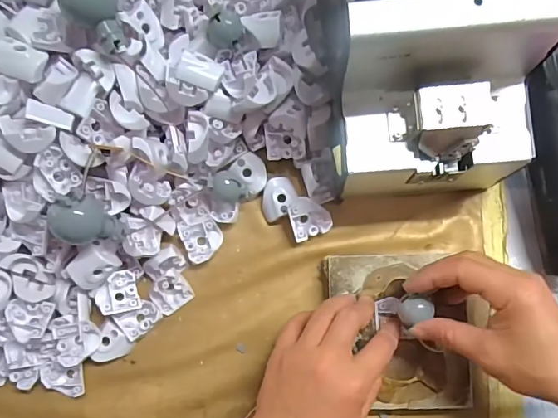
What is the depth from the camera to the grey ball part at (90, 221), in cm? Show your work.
Edges: (47, 225), (122, 225)
Physical size across the view ≈ 5.4 cm
Size in the image = 122 - 47 = 75 px
Focal length ≈ 470 px
Depth = focal length * physical size / size in the image = 470 * 5.4 / 75 = 33.8 cm
